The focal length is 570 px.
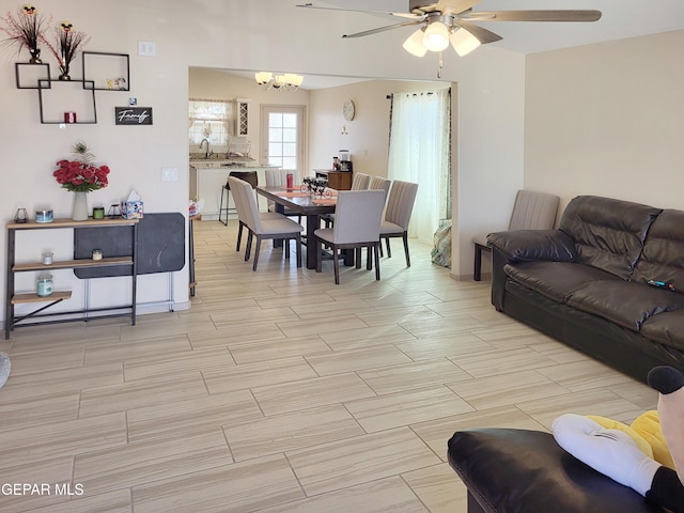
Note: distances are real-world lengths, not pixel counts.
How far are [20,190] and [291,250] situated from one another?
378cm

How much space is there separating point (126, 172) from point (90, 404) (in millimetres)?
2092

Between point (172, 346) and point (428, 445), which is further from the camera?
point (172, 346)

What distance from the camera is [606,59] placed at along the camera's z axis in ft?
16.3

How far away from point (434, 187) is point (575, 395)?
4.99 metres

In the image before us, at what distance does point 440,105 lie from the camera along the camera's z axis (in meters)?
7.61

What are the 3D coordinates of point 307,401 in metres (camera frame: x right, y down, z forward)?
(-0.20, 0.84, 3.29)

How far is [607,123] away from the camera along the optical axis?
5004 mm

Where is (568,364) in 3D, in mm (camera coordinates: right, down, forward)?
(1537, 738, 3861)

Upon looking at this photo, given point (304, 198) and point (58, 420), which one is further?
point (304, 198)

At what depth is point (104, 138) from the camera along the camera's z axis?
14.7ft

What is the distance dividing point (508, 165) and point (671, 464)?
4.71 meters

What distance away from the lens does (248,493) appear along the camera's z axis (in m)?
2.42

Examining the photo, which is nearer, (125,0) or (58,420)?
(58,420)

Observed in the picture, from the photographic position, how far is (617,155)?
16.2 ft

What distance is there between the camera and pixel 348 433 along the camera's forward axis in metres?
2.93

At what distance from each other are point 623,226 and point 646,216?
0.20 metres

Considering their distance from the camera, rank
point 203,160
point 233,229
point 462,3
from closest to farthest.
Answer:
point 462,3 → point 233,229 → point 203,160

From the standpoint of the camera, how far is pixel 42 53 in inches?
165

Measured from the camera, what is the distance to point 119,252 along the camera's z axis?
4625 mm

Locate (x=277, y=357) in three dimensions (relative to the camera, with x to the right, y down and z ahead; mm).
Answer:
(-449, 701, 3939)

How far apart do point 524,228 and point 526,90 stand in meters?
1.45

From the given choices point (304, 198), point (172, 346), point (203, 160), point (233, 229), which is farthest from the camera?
point (203, 160)
